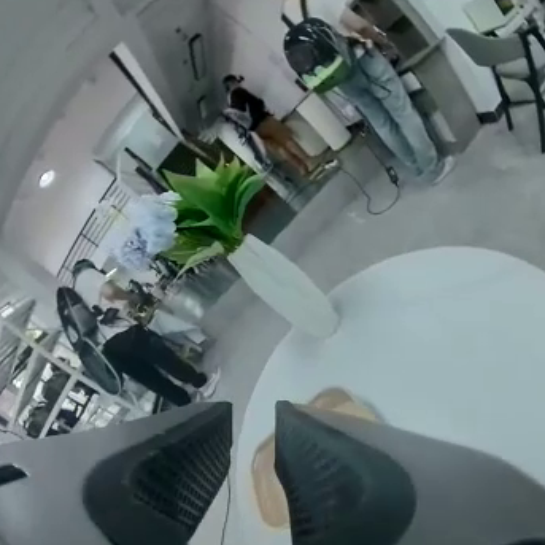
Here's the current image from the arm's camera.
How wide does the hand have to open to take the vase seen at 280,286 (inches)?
Approx. 2.8 in
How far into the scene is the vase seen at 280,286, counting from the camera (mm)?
Approx. 340 mm
